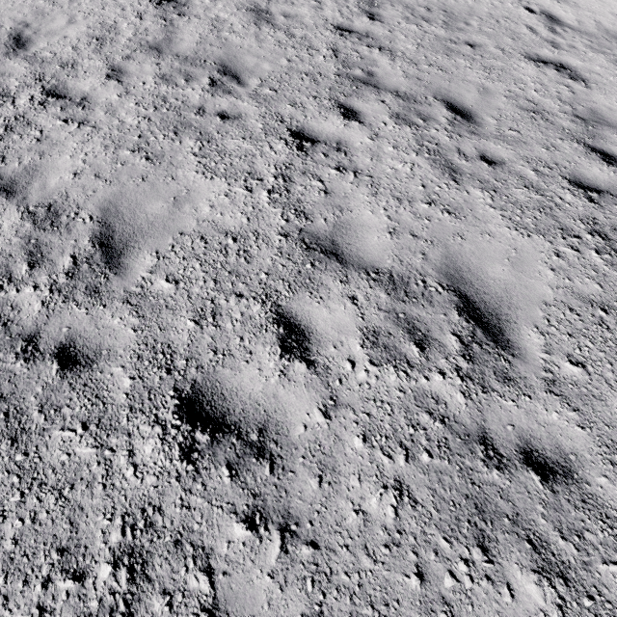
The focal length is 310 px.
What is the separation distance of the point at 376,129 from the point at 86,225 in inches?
170

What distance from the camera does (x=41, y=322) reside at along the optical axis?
2.96m

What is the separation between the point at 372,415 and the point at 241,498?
1208 mm

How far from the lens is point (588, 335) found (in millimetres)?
3146

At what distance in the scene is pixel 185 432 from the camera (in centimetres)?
249

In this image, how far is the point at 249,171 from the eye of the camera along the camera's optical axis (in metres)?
4.23

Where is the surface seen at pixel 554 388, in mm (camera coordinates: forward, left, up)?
(2846, -2272, -734)

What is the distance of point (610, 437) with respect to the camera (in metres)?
2.64

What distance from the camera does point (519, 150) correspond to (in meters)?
4.81

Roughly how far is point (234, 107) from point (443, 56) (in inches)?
184

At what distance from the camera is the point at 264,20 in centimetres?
677

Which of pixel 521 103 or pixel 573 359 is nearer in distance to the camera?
pixel 573 359

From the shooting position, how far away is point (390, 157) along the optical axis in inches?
178

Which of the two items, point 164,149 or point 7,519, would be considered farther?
point 164,149

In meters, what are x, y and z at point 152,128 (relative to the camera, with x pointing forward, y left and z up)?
(4.62, 2.33, 2.69)

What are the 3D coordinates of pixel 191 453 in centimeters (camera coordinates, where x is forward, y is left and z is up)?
(240, 91, -113)

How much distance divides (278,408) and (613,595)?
2.60 metres

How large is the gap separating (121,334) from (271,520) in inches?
82.8

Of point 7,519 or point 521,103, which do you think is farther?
point 521,103

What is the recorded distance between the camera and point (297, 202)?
3953 millimetres

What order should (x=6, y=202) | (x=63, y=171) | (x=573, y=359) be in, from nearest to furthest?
(x=573, y=359)
(x=6, y=202)
(x=63, y=171)

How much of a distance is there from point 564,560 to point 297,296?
2.89 metres

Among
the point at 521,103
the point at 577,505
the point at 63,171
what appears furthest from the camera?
the point at 521,103
